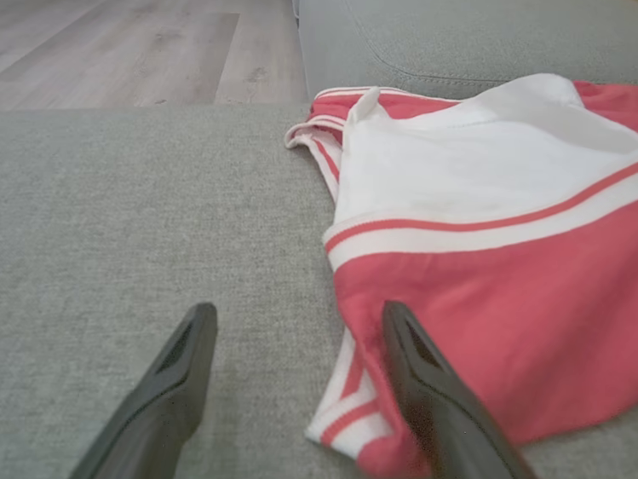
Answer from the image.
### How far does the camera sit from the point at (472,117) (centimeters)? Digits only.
21.3

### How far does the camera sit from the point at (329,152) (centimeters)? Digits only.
18.2

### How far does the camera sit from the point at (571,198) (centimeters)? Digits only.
15.2

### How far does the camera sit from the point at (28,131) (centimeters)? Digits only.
22.3

